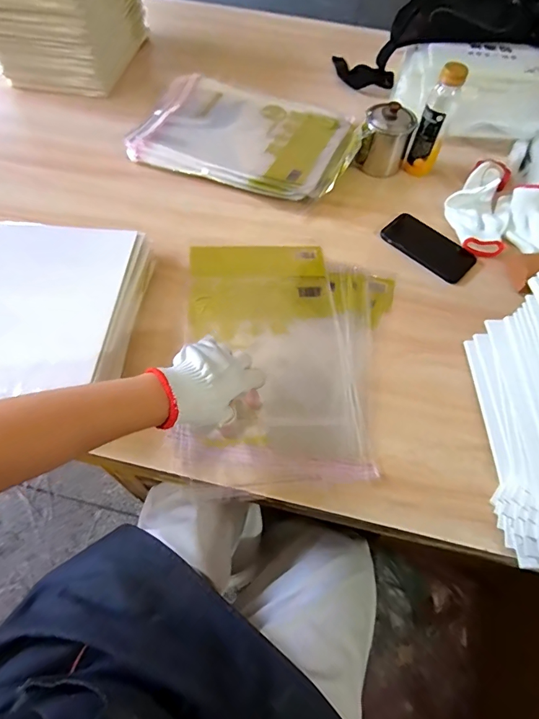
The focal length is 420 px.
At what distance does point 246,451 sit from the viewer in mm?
519

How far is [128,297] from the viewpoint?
1.874 ft

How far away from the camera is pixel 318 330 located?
61.2 centimetres

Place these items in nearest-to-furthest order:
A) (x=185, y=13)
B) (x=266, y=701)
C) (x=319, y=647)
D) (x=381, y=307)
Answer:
(x=266, y=701), (x=319, y=647), (x=381, y=307), (x=185, y=13)

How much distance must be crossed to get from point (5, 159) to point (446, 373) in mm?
836

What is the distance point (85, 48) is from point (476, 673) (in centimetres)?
158.5

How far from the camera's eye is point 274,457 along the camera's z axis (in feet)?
1.70

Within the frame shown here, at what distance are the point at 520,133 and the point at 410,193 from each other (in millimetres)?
243

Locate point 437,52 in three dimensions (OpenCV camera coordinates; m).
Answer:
(0.324, -0.592, 0.818)

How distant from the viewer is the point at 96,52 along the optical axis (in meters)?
0.78

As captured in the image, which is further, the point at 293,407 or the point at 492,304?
the point at 492,304

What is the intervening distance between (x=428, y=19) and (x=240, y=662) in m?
1.09

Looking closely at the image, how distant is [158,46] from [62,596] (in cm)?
109.0

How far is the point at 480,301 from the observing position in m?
0.65

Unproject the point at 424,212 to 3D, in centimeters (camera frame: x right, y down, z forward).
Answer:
(27.0, -25.7, 74.0)

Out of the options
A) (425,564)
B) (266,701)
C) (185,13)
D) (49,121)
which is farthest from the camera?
(425,564)

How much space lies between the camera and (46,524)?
1.18 m

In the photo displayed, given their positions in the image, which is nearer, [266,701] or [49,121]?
[266,701]

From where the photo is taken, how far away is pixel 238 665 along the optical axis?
0.46 metres

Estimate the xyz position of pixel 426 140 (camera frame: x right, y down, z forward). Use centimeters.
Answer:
(26.9, -37.5, 72.5)

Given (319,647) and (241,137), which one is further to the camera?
(241,137)

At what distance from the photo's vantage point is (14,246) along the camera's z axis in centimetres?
58.1

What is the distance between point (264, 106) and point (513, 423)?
70.5 cm
